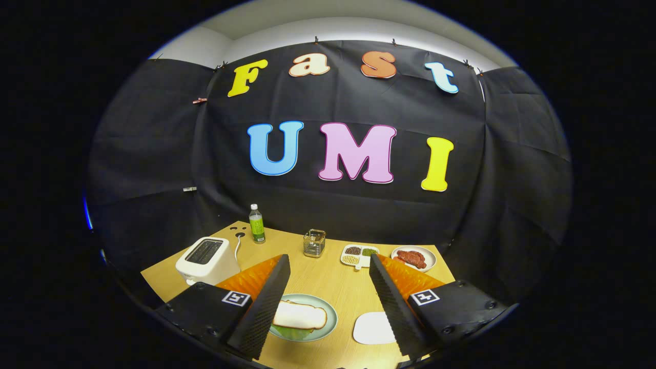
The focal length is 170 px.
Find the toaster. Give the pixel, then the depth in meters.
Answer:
[207,261], 0.310 meters

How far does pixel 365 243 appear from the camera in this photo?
761 mm

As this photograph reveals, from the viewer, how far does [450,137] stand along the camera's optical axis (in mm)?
664

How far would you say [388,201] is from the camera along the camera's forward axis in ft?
2.552

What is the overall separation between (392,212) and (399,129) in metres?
0.464

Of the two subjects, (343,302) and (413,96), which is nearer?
(343,302)

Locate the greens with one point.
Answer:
(292,333)

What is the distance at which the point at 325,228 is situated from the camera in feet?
2.810

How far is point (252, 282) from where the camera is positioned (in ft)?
0.290

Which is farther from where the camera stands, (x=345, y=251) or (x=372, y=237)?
(x=372, y=237)

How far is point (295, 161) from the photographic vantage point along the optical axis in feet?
2.660

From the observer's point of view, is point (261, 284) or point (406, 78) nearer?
point (261, 284)

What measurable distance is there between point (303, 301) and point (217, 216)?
95.9 centimetres

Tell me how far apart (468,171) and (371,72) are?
801 mm

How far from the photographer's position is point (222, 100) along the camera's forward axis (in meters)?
0.807

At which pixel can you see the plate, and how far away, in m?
[330,312], 0.335 m

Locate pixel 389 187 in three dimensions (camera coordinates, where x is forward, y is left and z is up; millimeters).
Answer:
(764, -270, 21)

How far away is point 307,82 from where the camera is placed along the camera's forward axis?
2.356 ft

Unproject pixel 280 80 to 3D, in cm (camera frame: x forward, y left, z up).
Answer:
(73.2, 30.1, 73.5)

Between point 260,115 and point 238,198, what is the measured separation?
57.9 cm
